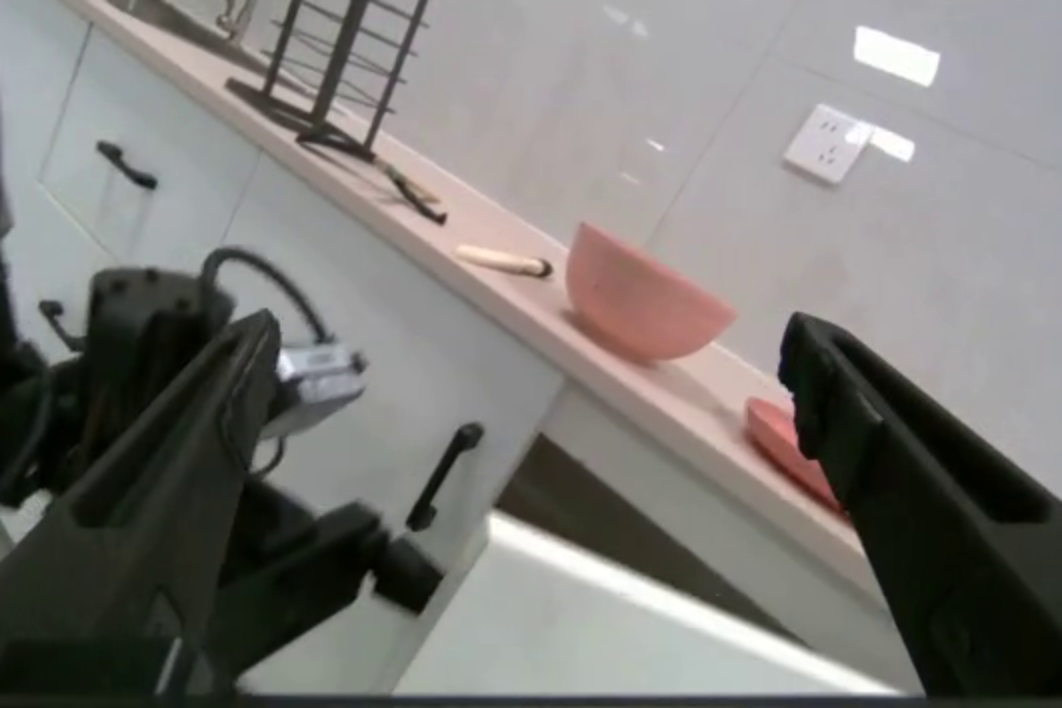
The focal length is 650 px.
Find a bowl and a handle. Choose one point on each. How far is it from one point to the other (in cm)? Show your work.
Bowl: pixel (649, 317), depth ~ 47.1 cm
Handle: pixel (467, 437), depth ~ 48.5 cm
Difference in the image plane ~ 15.9 cm
Depth difference = 48.5 - 47.1 = 1.4 cm
Distance = sqrt(difference in the image plane**2 + depth difference**2) = sqrt(15.9**2 + 1.4**2) = 16.0 cm
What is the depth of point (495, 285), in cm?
49.1
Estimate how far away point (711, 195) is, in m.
0.99
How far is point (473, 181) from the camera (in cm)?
122.0
